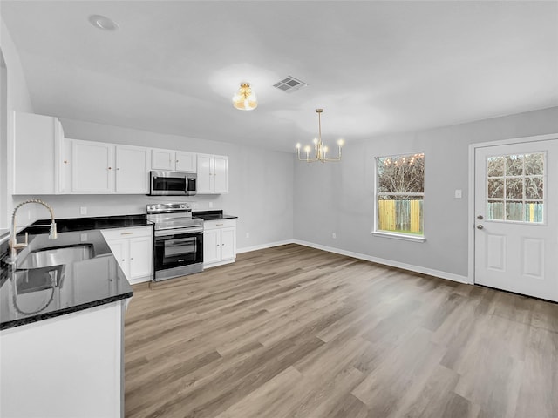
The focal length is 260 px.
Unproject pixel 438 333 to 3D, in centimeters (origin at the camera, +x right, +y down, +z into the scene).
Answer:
(160, 124, 255)

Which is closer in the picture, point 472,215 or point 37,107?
point 37,107

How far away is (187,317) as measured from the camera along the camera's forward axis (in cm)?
284

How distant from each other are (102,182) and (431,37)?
14.2ft

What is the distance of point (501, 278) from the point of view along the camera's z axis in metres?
3.66

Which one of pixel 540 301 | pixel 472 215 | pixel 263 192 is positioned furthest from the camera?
pixel 263 192

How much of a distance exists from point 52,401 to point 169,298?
2.40 metres

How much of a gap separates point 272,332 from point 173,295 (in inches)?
63.1

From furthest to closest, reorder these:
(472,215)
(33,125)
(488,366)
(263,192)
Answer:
(263,192), (472,215), (33,125), (488,366)

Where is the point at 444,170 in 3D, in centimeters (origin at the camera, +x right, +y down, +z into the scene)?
(271, -64, 419)

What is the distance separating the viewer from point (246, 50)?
2066 millimetres

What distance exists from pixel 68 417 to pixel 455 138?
514 cm

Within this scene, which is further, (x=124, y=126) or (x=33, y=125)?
(x=124, y=126)

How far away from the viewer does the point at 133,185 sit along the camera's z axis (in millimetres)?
4086

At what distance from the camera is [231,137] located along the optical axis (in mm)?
5059

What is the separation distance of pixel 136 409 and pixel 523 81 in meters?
4.34

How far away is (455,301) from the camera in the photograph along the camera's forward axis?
10.7 ft

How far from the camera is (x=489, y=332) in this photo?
2570mm

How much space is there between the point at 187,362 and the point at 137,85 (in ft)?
9.15

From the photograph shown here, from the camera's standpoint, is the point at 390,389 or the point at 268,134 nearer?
the point at 390,389

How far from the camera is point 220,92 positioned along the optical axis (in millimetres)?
2906

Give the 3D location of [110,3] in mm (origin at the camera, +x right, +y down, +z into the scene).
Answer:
(-1059, -1288, 1601)

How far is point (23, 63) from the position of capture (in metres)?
2.27
